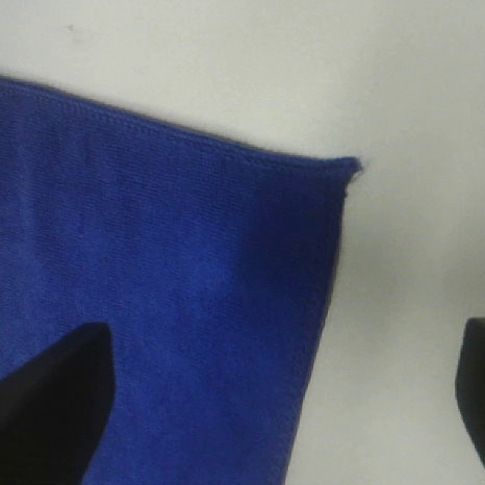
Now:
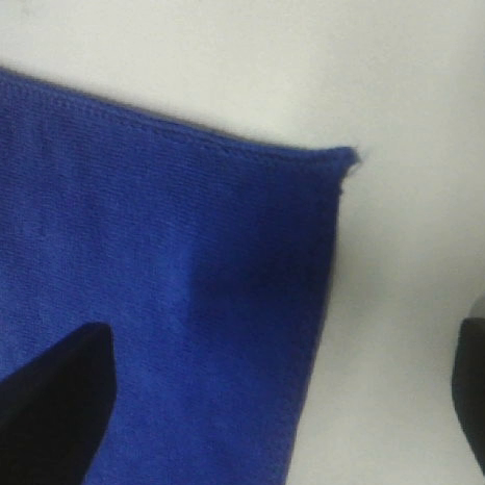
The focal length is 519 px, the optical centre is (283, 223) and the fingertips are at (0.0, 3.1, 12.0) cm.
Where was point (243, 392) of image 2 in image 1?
[256, 370]
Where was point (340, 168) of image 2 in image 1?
[346, 174]
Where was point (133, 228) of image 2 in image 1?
[163, 226]
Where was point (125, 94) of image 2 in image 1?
[162, 111]
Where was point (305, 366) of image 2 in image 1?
[311, 345]
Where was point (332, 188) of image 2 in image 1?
[338, 192]
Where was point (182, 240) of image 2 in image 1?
[207, 237]
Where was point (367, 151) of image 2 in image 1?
[369, 161]
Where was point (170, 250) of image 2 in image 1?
[195, 245]
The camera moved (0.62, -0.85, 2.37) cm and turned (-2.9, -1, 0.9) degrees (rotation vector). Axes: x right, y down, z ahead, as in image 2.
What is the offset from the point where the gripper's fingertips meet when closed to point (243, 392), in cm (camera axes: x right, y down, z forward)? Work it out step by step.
In image 1: (256, 370)
Lens distortion: small
Without the rotation = (256, 370) rotated by (2.9, 1, -0.9) degrees = (267, 342)
Parallax in y = 342 - 392 = -50 px
Pixels from centre = 342 - 223 = 119 px
Depth = (focal length * move down - pixels from centre * move ahead) / parallax = (519 * (-0.85) - 119 * 2.37) / (-50) = (-441.15 - 282.03) / (-50) = -723.18 / (-50) = 14.5 cm
Right of the camera = (x - centre x) * depth / focal length = (243 - 283) * 14.5 / 519 = -1.1 cm
Down from the camera = (y - centre y) * depth / focal length = (392 - 223) * 14.5 / 519 = 4.7 cm
From the fingertips = (right, down, depth) - fingertips = (-1.1, 4.7, 14.5) - (0.0, 3.1, 12.0) = (-1.1, 1.6, 2.5) cm
If I closed now, would that point be between the fingertips? no
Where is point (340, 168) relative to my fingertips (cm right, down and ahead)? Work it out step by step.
In image 1: (346, 174)
Lens distortion: small
Without the rotation = (346, 174) rotated by (2.9, 1, -0.9) degrees = (355, 146)
Parallax in y = 146 - 168 = -22 px
Pixels from centre = 146 - 223 = -77 px
Depth = (focal length * move down - pixels from centre * move ahead) / parallax = (519 * (-0.85) - (-77) * 2.37) / (-22) = (-441.15 - (-182.49)) / (-22) = -258.66 / (-22) = 11.8 cm
Right of the camera = (x - centre x) * depth / focal length = (340 - 283) * 11.8 / 519 = 1.3 cm
Down from the camera = (y - centre y) * depth / focal length = (168 - 223) * 11.8 / 519 = -1.3 cm
From the fingertips = (right, down, depth) - fingertips = (1.3, -1.3, 11.8) - (0.0, 3.1, 12.0) = (1.3, -4.4, -0.2) cm
If I closed now, would that point be between the fingertips? no
